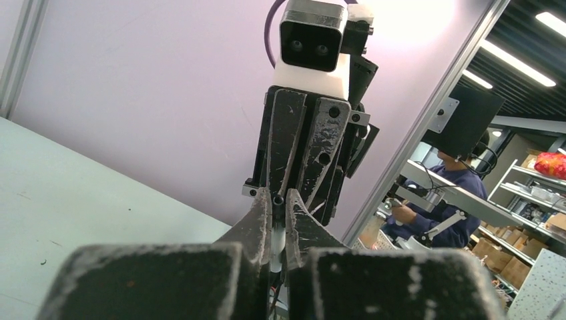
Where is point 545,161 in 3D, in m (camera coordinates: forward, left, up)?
(3.700, -3.393, -0.012)

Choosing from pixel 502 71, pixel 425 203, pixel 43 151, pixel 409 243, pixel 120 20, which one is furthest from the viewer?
pixel 502 71

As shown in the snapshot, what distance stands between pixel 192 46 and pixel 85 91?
0.315m

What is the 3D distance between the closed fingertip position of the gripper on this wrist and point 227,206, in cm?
72.6

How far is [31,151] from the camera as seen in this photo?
66.3cm

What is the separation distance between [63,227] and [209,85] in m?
0.458

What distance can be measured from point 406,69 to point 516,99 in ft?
14.348

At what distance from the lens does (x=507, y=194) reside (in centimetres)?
427.1

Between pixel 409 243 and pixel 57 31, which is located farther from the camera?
pixel 409 243

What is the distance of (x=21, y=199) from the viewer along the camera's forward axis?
51.9cm

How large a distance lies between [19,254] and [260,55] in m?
0.628

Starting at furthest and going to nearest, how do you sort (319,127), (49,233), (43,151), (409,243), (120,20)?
(409,243)
(120,20)
(43,151)
(49,233)
(319,127)

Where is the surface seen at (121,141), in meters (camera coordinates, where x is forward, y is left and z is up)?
(0.796, 0.456, 0.053)

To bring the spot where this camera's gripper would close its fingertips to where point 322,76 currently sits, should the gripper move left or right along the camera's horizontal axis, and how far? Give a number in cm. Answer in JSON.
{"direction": "right", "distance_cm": 3.0}

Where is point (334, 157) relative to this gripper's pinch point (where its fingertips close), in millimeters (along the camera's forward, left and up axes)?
(51, -37, 20)

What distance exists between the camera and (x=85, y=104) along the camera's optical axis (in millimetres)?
772

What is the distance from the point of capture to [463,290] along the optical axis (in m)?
0.031

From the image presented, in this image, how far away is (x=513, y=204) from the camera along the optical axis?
4.149m

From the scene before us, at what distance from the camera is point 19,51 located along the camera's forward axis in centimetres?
72.4

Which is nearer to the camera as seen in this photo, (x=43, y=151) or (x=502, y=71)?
(x=43, y=151)

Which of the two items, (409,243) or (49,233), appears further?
(409,243)

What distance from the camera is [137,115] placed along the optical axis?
0.783 meters

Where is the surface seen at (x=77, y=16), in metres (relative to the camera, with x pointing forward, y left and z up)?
(0.723, 0.528, 0.368)

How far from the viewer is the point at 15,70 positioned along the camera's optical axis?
2.412 ft

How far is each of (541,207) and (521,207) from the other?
0.256m

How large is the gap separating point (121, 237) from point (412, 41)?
2.696ft

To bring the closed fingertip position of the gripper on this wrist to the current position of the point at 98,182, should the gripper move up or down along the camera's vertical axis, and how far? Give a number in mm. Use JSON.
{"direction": "down", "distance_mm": 34}
